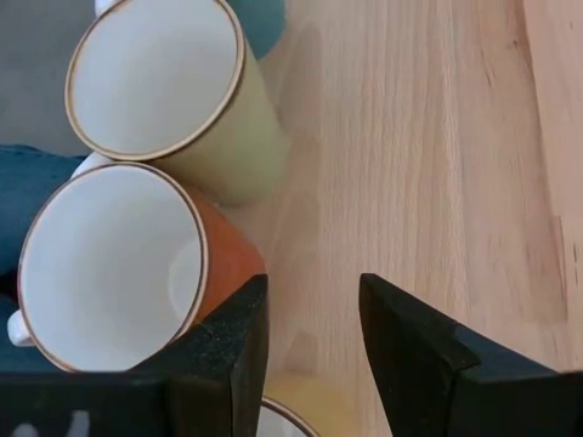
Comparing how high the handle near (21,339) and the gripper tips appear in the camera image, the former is lower.
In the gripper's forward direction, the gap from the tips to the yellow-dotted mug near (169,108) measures 10cm.
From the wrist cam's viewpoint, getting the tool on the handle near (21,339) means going down.
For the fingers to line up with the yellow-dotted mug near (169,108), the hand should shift 6cm to the left.
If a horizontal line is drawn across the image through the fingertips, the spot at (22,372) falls below it.
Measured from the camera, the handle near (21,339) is 18cm away.
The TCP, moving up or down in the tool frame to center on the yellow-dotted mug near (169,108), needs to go 4cm up.
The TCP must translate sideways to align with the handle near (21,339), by 13cm to the left.
